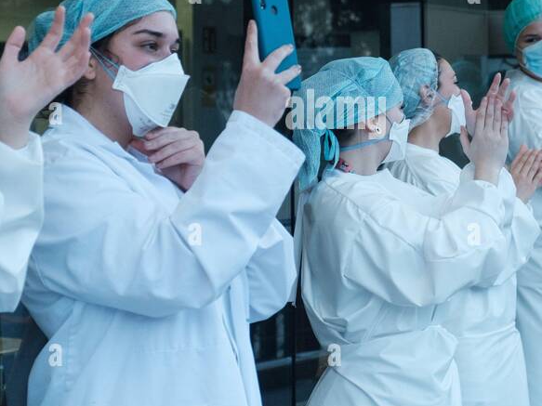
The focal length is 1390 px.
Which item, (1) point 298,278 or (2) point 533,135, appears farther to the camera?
(2) point 533,135

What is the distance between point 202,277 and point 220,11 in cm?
238

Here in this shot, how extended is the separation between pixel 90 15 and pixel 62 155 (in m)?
0.40

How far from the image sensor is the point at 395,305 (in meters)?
3.03

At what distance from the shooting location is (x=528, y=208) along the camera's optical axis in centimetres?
350

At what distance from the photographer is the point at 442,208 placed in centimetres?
318

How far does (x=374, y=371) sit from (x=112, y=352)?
0.90 m

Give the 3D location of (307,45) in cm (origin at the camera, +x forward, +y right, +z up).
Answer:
(470, 12, 54)

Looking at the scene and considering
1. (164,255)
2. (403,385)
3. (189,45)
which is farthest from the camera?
(189,45)

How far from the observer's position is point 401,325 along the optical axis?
3037 millimetres

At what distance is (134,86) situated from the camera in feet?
7.79

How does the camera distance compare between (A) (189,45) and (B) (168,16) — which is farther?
(A) (189,45)

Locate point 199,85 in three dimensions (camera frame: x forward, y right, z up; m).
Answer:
(4.28, -0.22, 0.36)

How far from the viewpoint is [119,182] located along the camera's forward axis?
7.45 feet

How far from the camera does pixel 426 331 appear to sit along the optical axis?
10.1 ft

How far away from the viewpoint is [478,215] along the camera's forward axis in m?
3.04

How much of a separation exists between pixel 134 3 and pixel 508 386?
1574 millimetres

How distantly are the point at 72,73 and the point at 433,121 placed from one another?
6.54 feet

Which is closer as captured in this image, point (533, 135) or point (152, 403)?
point (152, 403)

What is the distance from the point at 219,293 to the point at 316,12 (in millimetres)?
2716

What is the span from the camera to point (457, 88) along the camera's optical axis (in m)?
3.98

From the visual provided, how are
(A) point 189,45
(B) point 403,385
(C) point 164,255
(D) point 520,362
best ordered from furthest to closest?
(A) point 189,45
(D) point 520,362
(B) point 403,385
(C) point 164,255

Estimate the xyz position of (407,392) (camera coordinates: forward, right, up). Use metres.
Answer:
(2.99, 0.29, -0.41)
